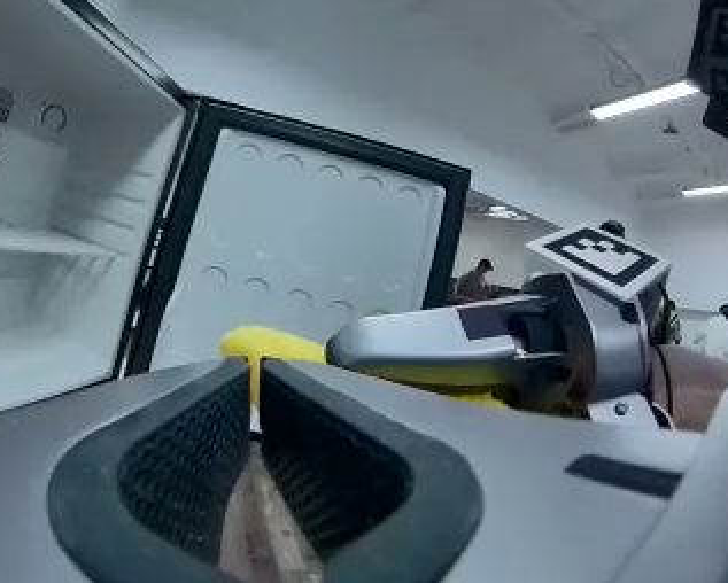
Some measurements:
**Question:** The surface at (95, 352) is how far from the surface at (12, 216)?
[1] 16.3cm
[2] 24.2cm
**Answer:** 2

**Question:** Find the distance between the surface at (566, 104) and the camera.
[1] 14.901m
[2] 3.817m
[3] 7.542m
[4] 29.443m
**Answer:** 2

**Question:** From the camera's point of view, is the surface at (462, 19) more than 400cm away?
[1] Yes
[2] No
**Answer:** 2

